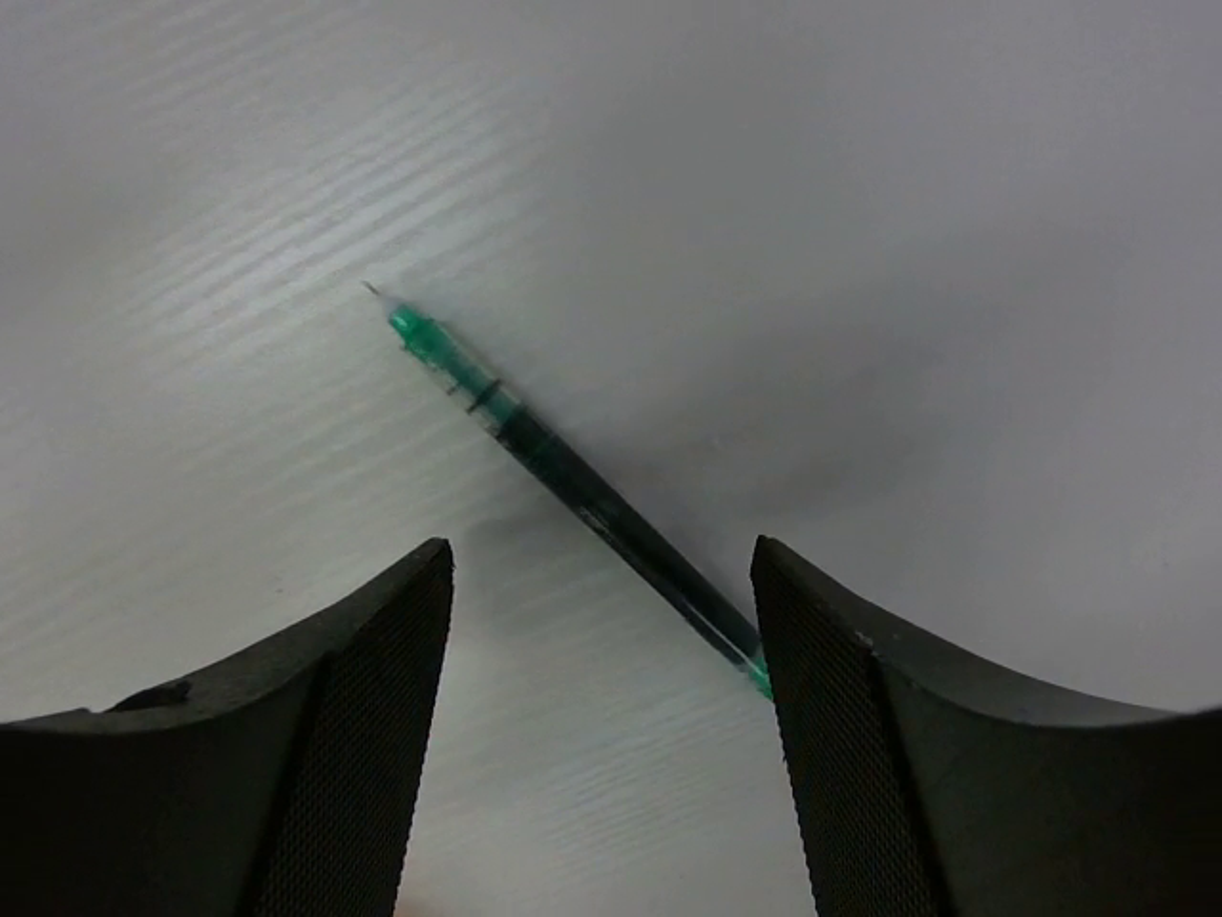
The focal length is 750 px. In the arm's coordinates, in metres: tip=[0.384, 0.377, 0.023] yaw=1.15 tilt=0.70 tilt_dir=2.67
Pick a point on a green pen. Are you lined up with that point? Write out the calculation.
Green pen: at (451, 363)
Where the gripper would land if lowered vertically: (595, 547)
Gap right in the picture ≈ -0.030 m
Gap up in the picture ≈ 0.039 m
Picture right, in the arm's axes = (cos(yaw), sin(yaw)) = (cos(1.15), sin(1.15)) = (0.408, 0.913)
Picture up, in the arm's axes = (-sin(yaw), cos(yaw)) = (-0.913, 0.408)
Move = gap right × picture right + gap up × picture up = -0.030 × (0.408, 0.913) + 0.039 × (-0.913, 0.408) = (-0.048, -0.011) m
Target = tip + move = (0.384, 0.377) + (-0.048, -0.011) = (0.336, 0.366) m
Length of the move = √((-0.048)² + (-0.011)²) = 0.049 m
Lined up (within 0.02 m)? 0.049 ≥ 0.02, so no
